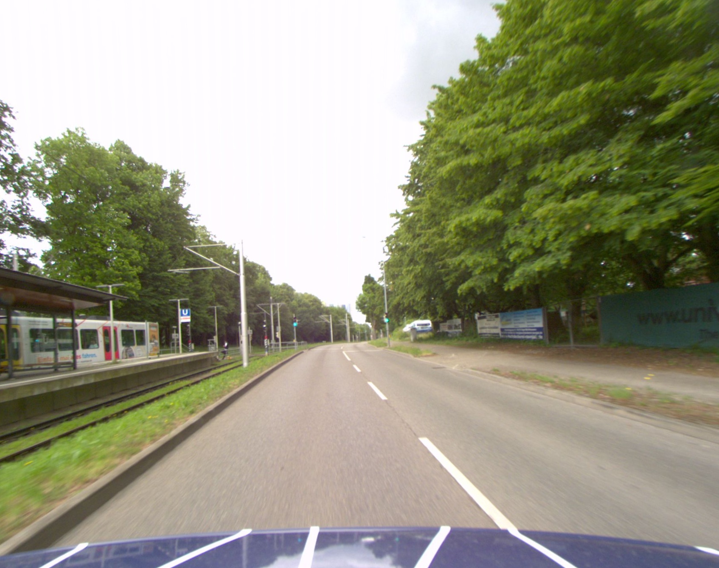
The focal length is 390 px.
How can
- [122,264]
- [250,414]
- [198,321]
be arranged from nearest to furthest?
[250,414] < [122,264] < [198,321]

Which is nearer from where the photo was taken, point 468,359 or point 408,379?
point 408,379

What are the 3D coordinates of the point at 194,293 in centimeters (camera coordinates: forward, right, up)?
(4476, -2013, -114)

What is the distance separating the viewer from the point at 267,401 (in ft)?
29.7

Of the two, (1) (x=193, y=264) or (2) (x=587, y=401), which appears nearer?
(2) (x=587, y=401)

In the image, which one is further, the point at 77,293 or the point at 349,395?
the point at 77,293

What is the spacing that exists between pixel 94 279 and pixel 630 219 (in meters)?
37.6

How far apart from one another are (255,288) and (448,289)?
49967mm

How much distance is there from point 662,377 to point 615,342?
5473 millimetres

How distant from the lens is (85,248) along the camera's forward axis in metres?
30.7

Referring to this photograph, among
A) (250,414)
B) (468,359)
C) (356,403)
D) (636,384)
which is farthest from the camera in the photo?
(468,359)

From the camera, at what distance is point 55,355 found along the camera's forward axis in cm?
1708

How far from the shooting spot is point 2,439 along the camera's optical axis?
8.05 metres

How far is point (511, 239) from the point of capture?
38.3 ft

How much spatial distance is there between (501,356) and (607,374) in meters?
7.44

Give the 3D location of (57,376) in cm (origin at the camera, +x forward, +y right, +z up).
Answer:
(1321, -1162, -346)

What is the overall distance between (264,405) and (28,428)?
690 cm

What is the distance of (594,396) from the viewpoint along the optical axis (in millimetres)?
8107

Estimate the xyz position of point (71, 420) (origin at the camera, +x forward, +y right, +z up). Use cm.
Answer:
(983, -836, -388)

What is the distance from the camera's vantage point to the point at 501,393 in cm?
989

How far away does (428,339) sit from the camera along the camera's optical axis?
3935 centimetres

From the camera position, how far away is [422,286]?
882 inches

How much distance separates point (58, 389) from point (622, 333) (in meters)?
18.9
